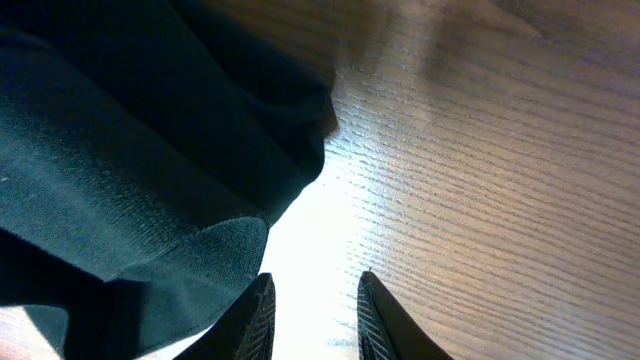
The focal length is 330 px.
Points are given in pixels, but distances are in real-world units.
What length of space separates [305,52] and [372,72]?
2.8cm

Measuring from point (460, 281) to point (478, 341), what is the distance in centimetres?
4.7

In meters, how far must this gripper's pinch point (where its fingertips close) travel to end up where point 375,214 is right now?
0.073

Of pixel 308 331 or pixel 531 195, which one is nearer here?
pixel 531 195

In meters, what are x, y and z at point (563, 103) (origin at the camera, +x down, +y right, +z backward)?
(-0.029, 0.095, -0.124)

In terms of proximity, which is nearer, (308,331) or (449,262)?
(449,262)

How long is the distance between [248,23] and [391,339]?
4.81 inches

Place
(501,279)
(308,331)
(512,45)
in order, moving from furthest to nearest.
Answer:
(308,331)
(501,279)
(512,45)

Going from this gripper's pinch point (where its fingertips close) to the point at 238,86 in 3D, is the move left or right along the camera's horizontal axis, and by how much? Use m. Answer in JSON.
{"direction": "left", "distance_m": 0.033}

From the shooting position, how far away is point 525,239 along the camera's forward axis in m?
0.152

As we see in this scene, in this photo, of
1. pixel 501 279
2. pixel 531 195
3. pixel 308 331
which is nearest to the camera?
pixel 531 195

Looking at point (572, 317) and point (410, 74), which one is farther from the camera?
point (572, 317)

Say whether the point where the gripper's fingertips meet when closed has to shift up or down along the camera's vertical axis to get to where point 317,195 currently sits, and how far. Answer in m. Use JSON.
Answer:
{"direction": "up", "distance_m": 0.027}

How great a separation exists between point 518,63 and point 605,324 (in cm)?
14.7

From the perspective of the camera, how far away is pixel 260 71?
5.29 inches

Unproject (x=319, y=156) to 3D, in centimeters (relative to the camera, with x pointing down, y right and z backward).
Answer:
(-1.0, 0.1, -14.4)

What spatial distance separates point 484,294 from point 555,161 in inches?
3.07

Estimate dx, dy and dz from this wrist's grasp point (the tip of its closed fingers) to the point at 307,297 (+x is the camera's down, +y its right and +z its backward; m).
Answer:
(0.036, -0.005, -0.097)

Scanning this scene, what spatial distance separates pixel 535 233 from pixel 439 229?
0.043m

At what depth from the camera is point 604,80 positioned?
118 mm

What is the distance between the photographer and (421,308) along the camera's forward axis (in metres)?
0.181

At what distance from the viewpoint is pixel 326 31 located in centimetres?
12.6

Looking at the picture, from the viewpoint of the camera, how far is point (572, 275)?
157 millimetres

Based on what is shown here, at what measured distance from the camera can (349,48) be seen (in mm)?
128

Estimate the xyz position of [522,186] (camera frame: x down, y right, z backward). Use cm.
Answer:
(0.3, 9.0, -14.1)

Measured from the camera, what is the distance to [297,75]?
0.440ft

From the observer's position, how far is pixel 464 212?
0.151m
